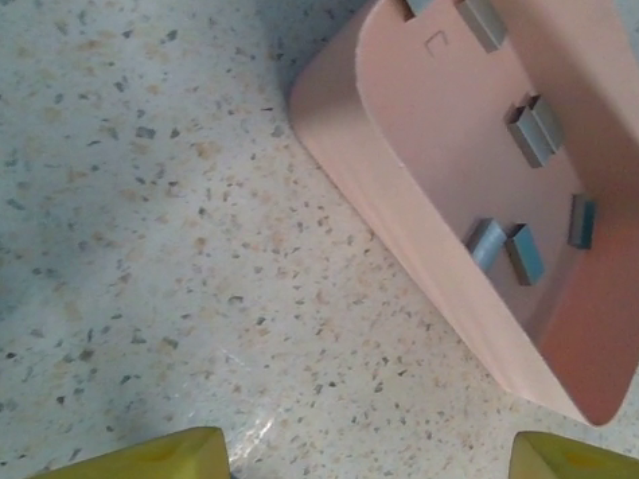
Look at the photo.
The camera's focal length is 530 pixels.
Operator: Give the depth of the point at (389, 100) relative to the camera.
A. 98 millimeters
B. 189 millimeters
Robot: B
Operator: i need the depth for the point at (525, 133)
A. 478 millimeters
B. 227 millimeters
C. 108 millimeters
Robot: B
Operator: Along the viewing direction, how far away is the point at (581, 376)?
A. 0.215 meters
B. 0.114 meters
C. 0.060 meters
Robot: A
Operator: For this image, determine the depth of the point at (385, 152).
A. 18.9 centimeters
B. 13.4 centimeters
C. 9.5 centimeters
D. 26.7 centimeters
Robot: B
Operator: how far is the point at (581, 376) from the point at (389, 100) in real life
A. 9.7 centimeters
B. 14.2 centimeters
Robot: B
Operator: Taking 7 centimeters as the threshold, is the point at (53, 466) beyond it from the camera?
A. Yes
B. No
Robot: A
